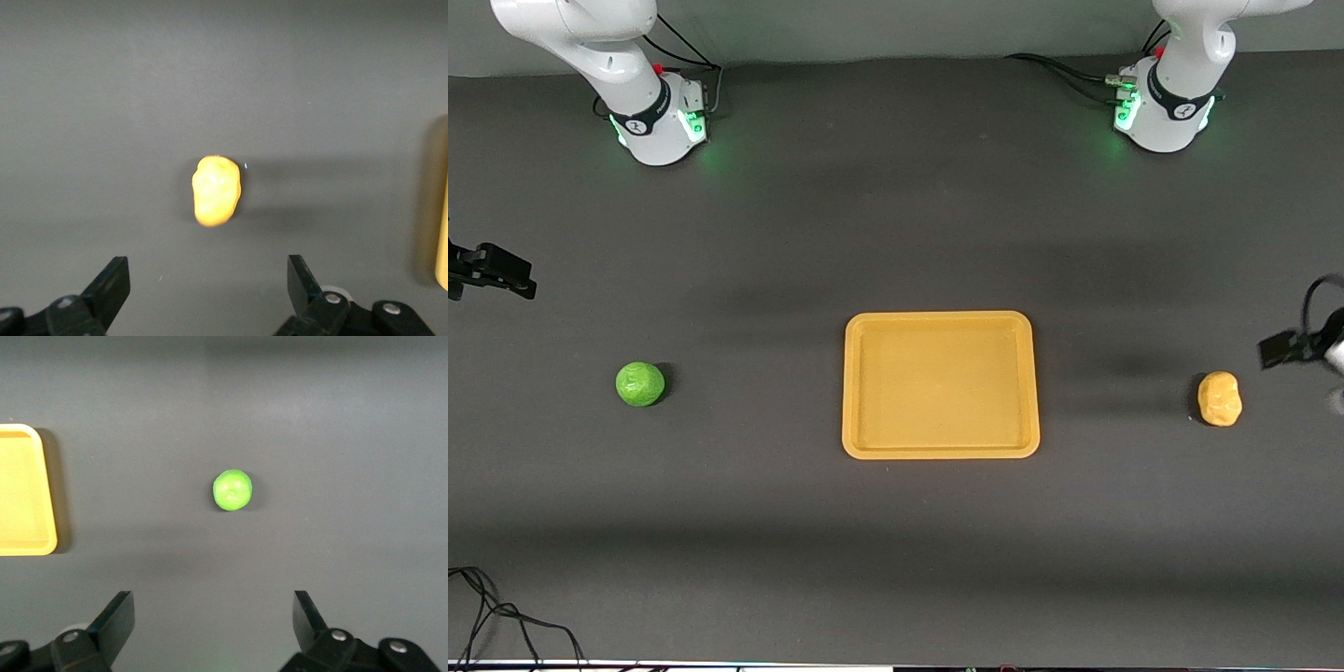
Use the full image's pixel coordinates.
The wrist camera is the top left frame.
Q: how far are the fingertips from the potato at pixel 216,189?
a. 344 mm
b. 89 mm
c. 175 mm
c.

